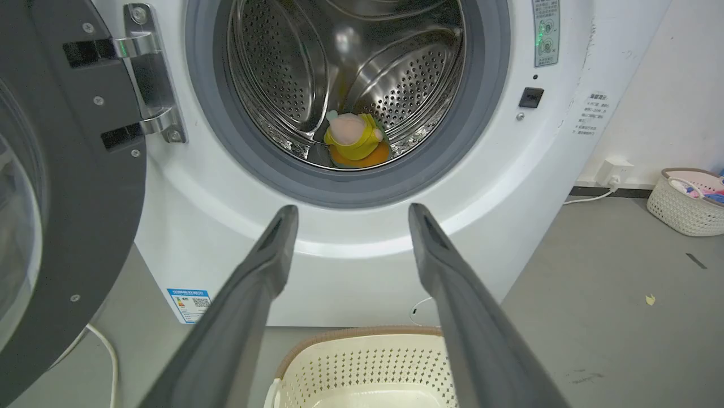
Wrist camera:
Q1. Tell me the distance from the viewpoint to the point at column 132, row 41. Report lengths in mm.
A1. The camera is 244 mm from the point at column 132, row 41.

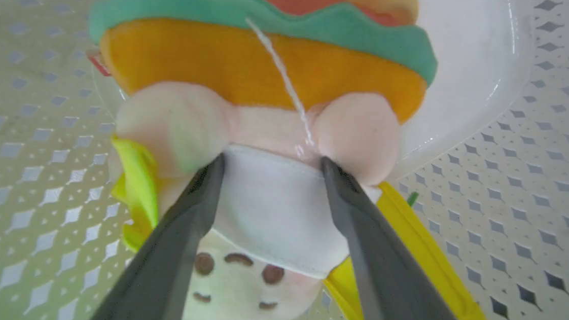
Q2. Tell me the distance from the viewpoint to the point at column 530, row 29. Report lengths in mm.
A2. The camera is 136 mm from the point at column 530, row 29.

